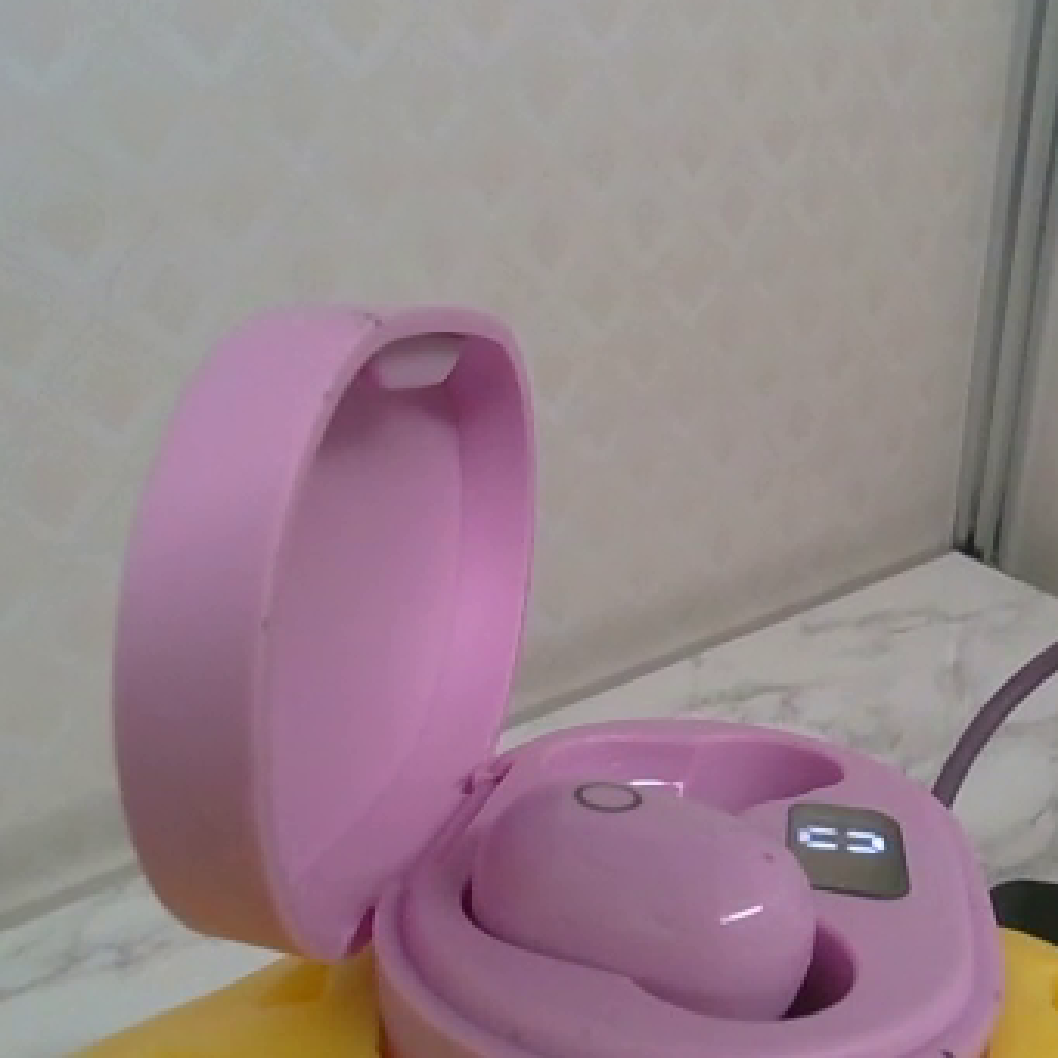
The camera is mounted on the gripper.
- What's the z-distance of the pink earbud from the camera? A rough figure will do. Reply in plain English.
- Roughly 7 centimetres from the viewpoint.
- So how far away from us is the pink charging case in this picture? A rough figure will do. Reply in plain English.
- That's 8 centimetres.
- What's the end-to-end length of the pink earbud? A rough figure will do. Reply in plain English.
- I'd say 2 centimetres.
